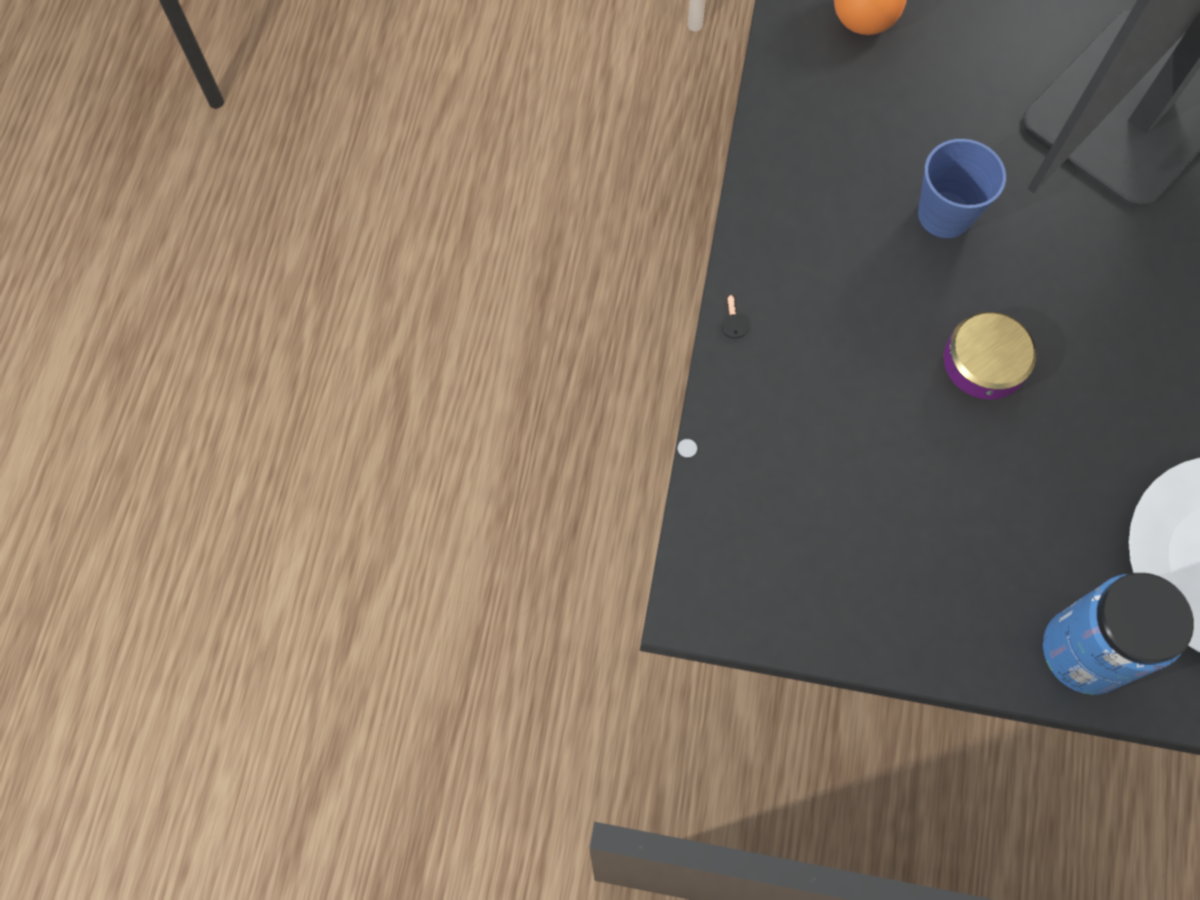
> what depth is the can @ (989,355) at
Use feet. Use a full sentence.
In this image, the depth of the can @ (989,355) is roughly 4.0 feet.
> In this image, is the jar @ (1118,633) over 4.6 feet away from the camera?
no
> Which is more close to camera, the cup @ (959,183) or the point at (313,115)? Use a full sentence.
In the depth comparison of the cup @ (959,183) and the point at (313,115), the closer one is the cup @ (959,183).
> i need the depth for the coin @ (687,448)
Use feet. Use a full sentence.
The camera sees the coin @ (687,448) at a depth of 4.0 feet.
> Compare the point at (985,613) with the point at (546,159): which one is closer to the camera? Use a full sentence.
From the camera's viewpoint, the closer of the point at (985,613) and the point at (546,159) is the point at (985,613).
